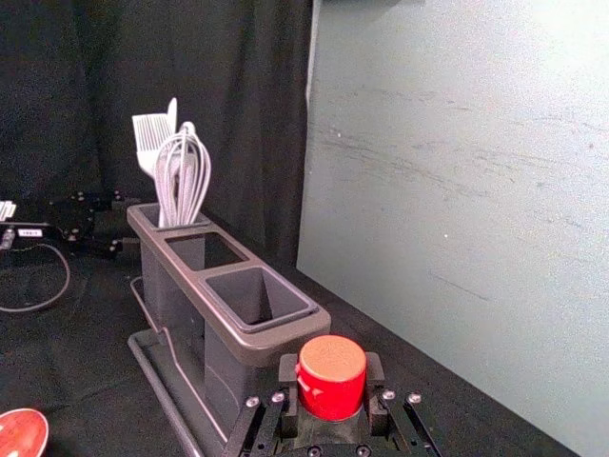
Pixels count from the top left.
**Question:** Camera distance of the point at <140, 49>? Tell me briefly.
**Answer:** 77.5 centimetres, roughly.

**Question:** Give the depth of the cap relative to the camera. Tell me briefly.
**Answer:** Approximately 13.3 centimetres.

